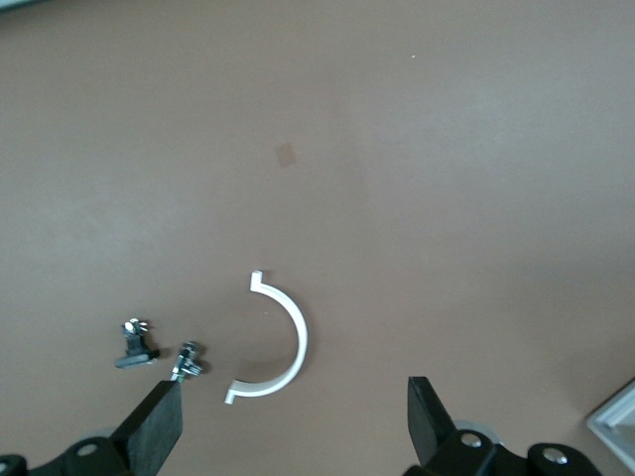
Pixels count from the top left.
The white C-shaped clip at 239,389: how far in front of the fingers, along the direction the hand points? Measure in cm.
36.7 centimeters
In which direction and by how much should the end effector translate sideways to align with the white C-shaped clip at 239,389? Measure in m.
Left: 0.106 meters
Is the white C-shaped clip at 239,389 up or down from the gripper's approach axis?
Down
